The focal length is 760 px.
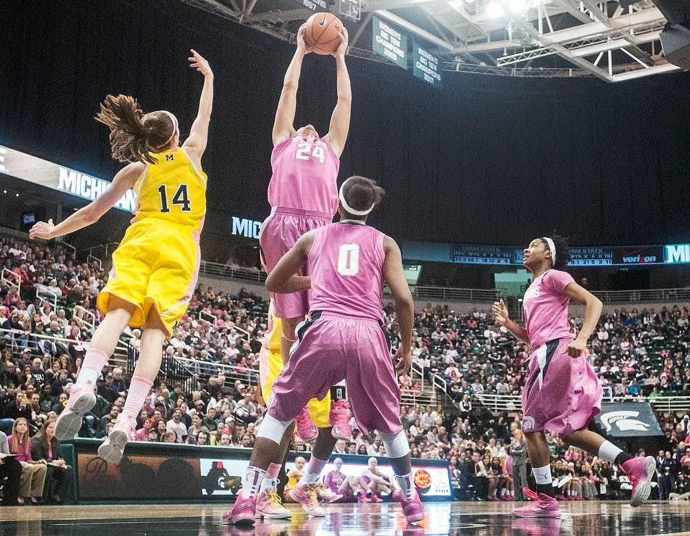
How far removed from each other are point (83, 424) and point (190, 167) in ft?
18.4

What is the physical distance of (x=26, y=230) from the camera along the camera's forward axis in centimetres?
2125

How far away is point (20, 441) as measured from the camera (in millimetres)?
8328

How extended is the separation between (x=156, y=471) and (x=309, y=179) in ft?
11.8

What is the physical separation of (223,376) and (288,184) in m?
9.52

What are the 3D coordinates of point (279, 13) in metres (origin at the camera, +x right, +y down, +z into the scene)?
(-1.82, -7.09, 21.12)

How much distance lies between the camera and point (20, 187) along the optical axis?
1891cm

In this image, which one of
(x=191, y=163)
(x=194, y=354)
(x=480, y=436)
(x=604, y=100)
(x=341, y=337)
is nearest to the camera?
(x=341, y=337)

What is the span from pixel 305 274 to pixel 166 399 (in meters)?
7.77

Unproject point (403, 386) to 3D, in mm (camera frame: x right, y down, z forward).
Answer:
(1426, 2868, 18328)

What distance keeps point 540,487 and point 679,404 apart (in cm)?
1702

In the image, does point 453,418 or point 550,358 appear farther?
point 453,418

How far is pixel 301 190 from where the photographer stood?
504 cm

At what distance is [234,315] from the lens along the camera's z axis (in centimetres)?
1956

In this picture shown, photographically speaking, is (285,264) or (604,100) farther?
(604,100)

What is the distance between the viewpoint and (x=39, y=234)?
4.56 m

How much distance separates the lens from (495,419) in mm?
19188

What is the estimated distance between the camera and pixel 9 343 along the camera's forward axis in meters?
11.4

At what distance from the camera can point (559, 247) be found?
588 centimetres

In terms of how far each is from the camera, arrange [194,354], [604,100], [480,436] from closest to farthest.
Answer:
[194,354] → [480,436] → [604,100]

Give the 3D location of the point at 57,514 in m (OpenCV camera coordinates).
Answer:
(-1.78, 1.53, 4.70)

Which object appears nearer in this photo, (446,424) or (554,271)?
(554,271)

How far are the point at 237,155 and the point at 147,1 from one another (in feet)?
16.7
